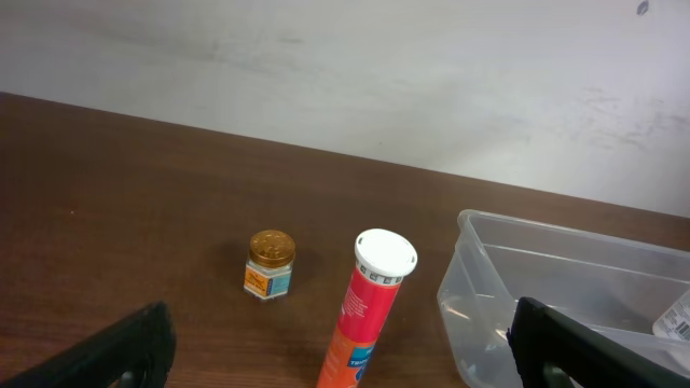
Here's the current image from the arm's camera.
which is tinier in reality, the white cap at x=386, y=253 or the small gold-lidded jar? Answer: white cap
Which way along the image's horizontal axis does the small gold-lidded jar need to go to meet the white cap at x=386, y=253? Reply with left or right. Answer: right
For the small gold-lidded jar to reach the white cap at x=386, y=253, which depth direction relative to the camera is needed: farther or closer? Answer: closer
